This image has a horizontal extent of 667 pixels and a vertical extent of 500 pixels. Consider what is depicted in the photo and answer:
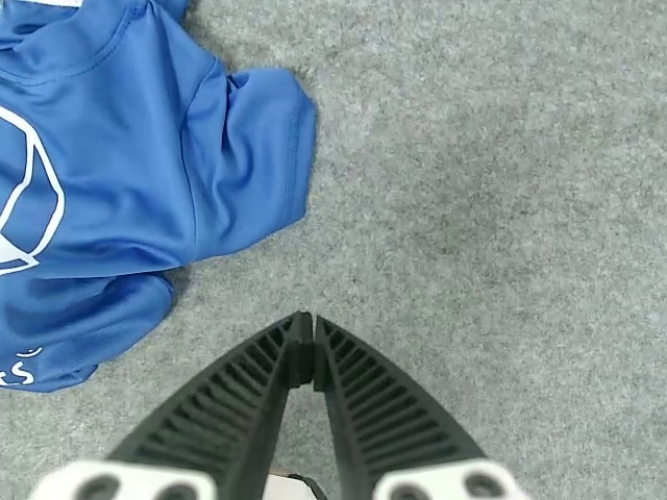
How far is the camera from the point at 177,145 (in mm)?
242

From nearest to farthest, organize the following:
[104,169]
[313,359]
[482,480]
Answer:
[482,480]
[313,359]
[104,169]

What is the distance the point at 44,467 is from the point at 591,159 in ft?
1.154

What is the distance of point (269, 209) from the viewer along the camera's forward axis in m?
0.256

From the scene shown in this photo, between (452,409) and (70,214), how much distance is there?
0.228 m

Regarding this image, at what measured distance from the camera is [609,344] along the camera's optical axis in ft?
0.902

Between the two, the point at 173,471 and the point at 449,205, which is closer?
the point at 173,471

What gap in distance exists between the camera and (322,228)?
0.882ft

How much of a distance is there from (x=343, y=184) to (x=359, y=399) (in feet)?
0.603

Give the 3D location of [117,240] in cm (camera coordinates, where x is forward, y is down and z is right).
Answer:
(23.7, -0.3, -10.6)

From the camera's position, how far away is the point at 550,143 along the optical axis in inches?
10.96

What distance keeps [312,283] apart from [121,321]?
0.331 ft

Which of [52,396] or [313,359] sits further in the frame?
[52,396]

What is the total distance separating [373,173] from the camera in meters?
0.272

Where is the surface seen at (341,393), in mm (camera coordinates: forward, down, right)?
(101, 31, 3)

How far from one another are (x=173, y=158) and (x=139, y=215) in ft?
0.109

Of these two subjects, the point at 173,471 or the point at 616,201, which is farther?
the point at 616,201

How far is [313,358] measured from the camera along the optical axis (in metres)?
0.124

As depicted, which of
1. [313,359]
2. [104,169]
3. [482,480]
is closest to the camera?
[482,480]

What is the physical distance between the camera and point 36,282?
224 millimetres

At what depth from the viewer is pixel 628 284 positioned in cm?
27.8

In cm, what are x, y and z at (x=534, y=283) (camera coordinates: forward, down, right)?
(27.4, 2.2, 11.8)

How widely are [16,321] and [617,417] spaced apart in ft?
1.052
